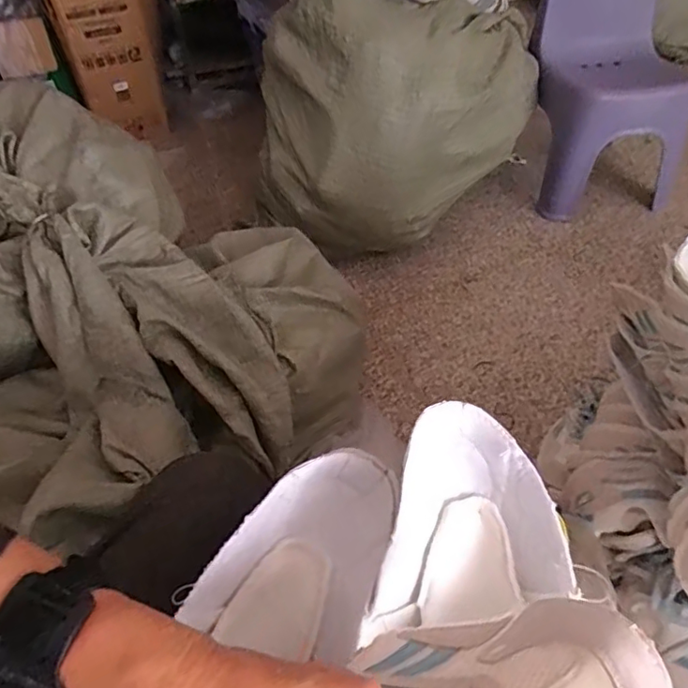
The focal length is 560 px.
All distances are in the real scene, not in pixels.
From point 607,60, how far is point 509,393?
0.878 metres

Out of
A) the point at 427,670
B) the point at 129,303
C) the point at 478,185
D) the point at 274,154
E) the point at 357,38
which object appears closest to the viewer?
the point at 427,670

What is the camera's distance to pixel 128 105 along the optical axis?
163.1 cm

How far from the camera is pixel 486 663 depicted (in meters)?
0.316

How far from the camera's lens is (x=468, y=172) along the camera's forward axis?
1221 millimetres

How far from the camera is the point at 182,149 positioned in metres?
1.540

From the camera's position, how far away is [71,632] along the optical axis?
0.244 metres

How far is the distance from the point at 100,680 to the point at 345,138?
1.019 metres

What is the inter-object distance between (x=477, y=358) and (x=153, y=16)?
1.175 m

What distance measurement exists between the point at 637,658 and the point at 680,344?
33.6 centimetres

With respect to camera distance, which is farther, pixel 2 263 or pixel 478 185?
pixel 478 185

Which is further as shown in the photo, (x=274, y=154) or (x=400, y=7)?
(x=274, y=154)

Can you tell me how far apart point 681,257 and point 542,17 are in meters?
1.009

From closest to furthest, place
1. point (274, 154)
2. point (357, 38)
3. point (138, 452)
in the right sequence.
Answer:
1. point (138, 452)
2. point (357, 38)
3. point (274, 154)

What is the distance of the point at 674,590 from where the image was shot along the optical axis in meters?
0.560

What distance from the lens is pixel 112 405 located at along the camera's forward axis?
751mm

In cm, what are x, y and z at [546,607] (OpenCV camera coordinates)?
(11.6, 15.0, 32.4)

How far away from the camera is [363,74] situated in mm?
1032

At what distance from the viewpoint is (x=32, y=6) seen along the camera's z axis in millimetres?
1311

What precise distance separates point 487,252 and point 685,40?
4.138 ft

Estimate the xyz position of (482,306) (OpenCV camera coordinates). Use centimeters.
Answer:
(30.3, -8.5, 121.3)

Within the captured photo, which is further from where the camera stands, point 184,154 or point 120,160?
point 184,154

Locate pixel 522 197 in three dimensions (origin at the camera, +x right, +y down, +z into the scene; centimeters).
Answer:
(48.5, -40.0, 148.8)
